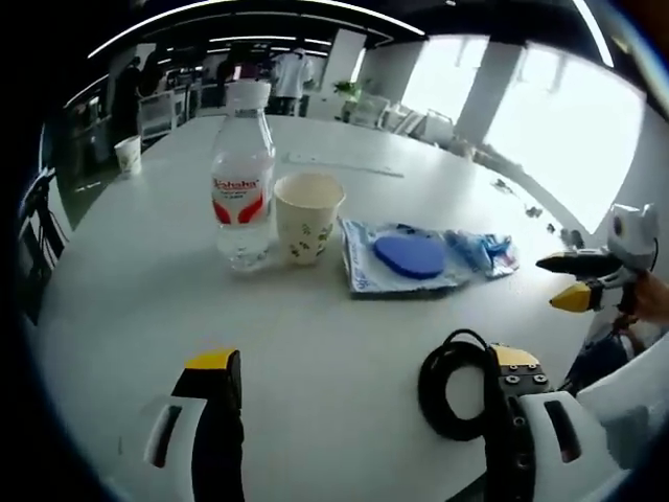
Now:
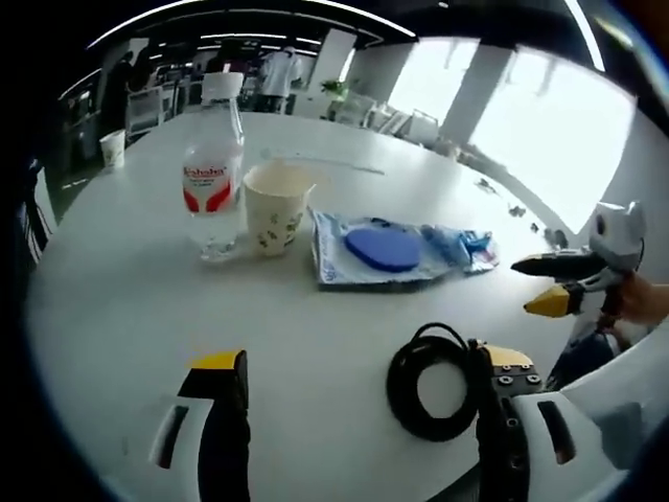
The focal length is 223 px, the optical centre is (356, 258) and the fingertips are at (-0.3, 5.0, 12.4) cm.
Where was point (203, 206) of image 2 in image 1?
[235, 218]
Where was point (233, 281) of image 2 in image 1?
[264, 291]
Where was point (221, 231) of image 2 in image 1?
[251, 242]
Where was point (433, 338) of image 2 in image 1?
[461, 343]
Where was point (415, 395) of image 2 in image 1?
[443, 398]
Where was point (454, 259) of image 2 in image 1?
[477, 265]
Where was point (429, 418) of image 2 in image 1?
[456, 420]
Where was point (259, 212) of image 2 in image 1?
[291, 223]
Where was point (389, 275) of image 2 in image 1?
[417, 282]
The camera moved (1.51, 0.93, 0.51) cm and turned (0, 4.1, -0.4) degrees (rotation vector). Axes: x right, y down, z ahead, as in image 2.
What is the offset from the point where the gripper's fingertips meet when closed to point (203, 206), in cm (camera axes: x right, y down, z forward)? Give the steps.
In image 1: (235, 218)
Lens distortion: too large to triangulate
Depth by eye ≈ 14.6 cm
Right of the camera ≈ -12.5 cm
Down from the camera ≈ -4.2 cm
From the fingertips = (right, down, depth) - fingertips = (-12.5, -4.2, 14.6) - (-0.3, 5.0, 12.4) = (-12.2, -9.2, 2.2) cm
Between the fingers? no
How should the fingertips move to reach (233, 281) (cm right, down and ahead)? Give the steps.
In image 1: (264, 291)
Lens distortion: too large to triangulate
Depth by eye ≈ 18.9 cm
Right of the camera ≈ -11.7 cm
Down from the camera ≈ 2.3 cm
From the fingertips = (right, down, depth) - fingertips = (-11.7, 2.3, 18.9) - (-0.3, 5.0, 12.4) = (-11.4, -2.7, 6.5) cm
Between the fingers? no
